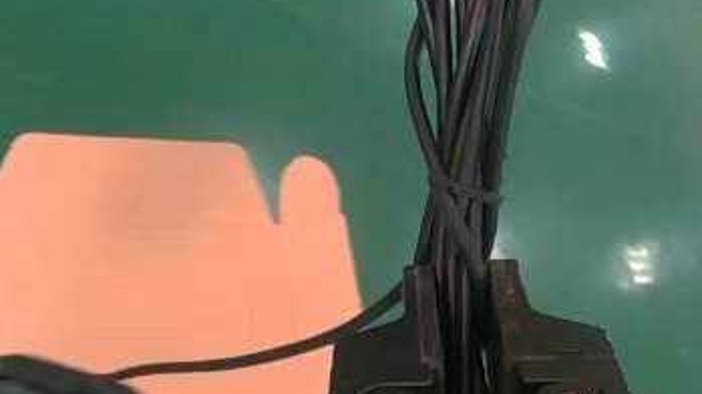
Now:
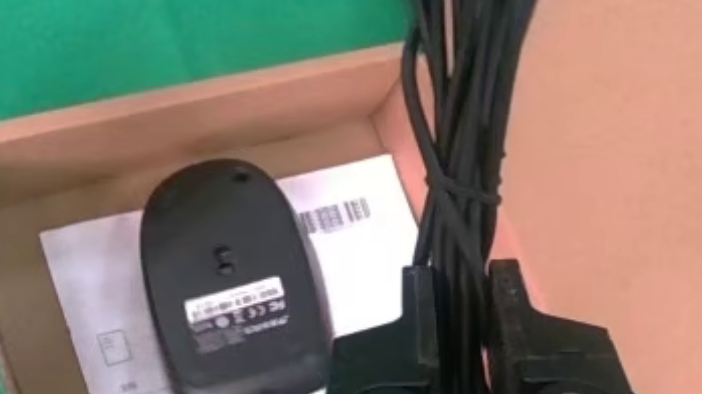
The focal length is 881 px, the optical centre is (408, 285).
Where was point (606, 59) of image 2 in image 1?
[128, 270]
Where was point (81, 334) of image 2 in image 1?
out of view
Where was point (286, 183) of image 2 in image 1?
out of view
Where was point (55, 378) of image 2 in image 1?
out of view
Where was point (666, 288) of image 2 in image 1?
out of view
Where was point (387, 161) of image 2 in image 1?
out of view
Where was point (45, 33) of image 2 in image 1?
out of view
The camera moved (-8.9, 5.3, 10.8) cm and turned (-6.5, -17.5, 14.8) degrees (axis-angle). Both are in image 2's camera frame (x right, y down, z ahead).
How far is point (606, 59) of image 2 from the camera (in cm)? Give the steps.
Same point in image 1: (128, 270)
Lens distortion: small
With the camera's turn undone = (128, 270) rotated by (6.5, 17.5, -14.8) degrees = (395, 208)
Shift in x = 395 - 606 = -211 px
Pixels from centre = 395 - 408 = -13 px
Depth = (focal length * move right - pixels from centre * move ahead) / shift = (881 * (-8.9) - (-13) * 10.8) / (-211) = (-7840.9 - (-140.4)) / (-211) = -7700.5 / (-211) = 36.5 cm
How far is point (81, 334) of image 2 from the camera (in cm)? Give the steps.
Same point in image 1: out of view, so can't triangulate
Depth by eye ~ 30.9 cm
